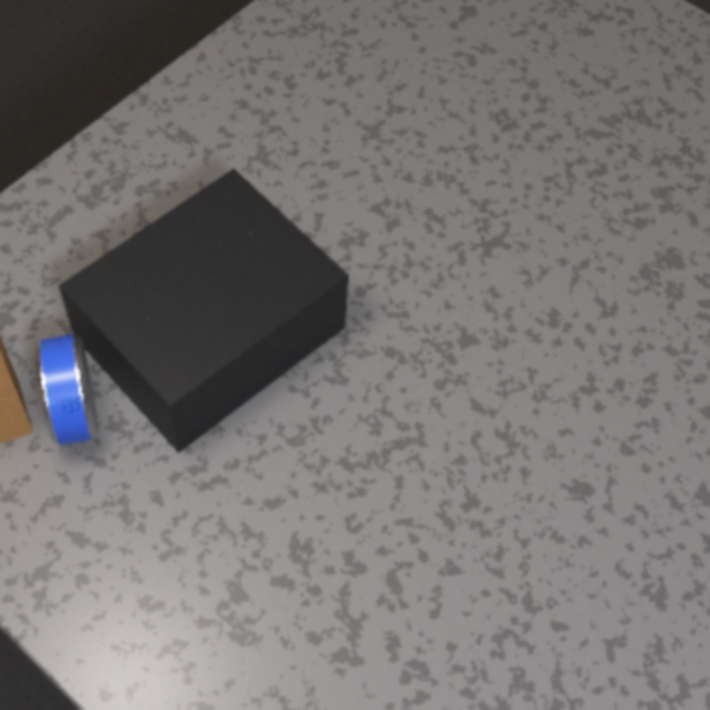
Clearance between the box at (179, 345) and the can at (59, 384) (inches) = 0.3
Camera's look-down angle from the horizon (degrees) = 60
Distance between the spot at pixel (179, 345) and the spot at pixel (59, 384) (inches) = 3.7
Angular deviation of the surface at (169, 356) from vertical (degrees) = 90
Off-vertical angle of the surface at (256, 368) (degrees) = 0
